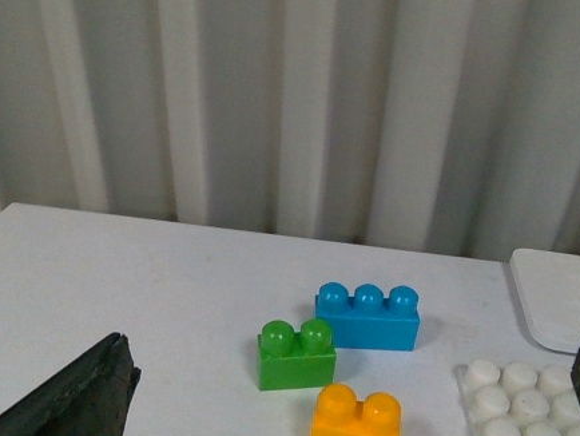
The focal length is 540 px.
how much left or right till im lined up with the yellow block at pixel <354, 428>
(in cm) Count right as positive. 3.2
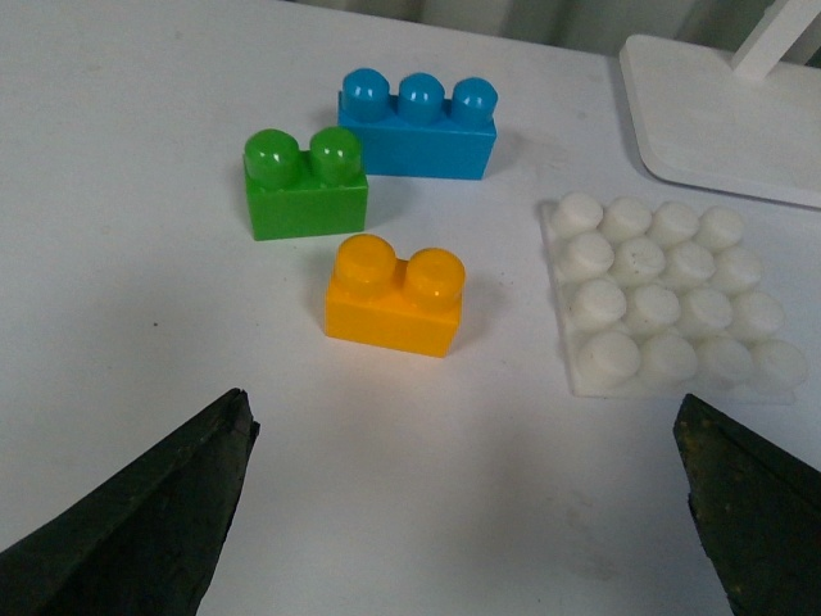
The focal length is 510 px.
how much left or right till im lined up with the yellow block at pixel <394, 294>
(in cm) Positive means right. -1.7
